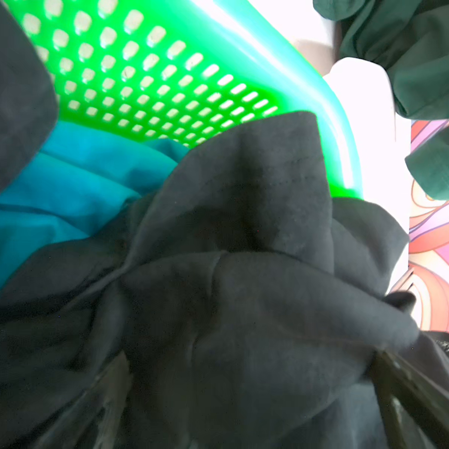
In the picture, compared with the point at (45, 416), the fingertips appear higher.
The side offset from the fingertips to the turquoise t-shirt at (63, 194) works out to 6.5 cm to the left.
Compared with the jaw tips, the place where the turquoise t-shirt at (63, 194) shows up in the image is higher.
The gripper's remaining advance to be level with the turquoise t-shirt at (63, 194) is 2.0 cm.
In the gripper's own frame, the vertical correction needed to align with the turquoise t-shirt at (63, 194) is 5.6 cm up.
